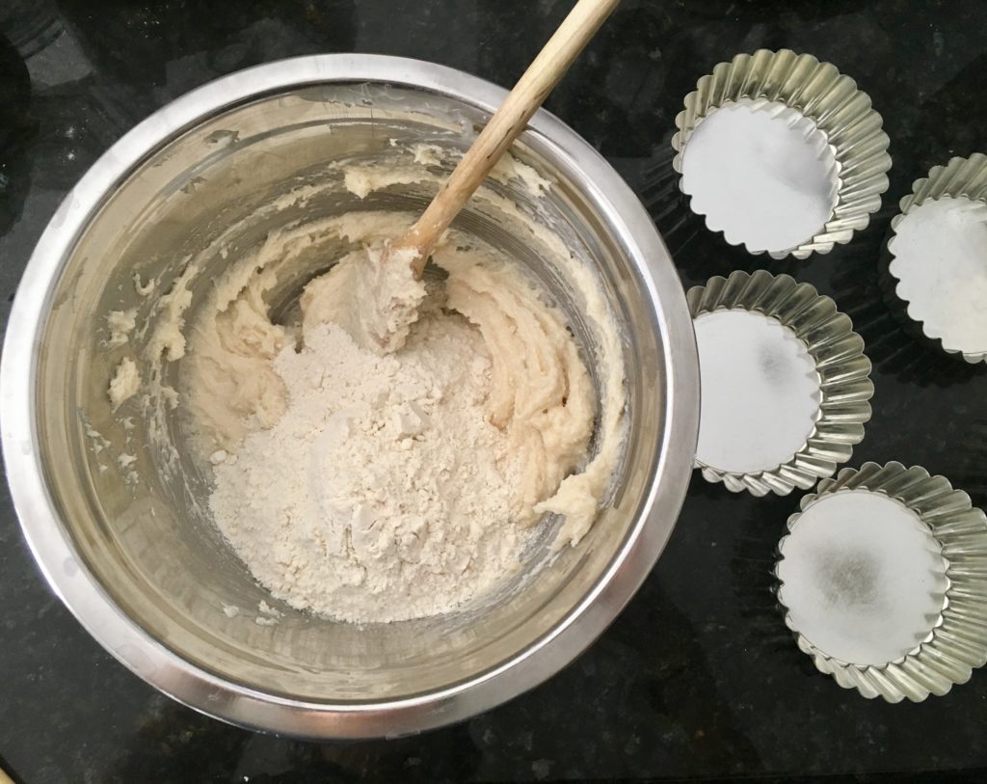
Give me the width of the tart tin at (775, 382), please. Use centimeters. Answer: 9.9 cm
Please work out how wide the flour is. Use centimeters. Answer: 12.1 cm
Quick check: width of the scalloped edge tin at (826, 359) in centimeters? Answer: 9.1 cm
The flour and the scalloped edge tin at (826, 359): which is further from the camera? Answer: The scalloped edge tin
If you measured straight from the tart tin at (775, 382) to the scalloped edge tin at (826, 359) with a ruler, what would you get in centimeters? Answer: 2.6 cm
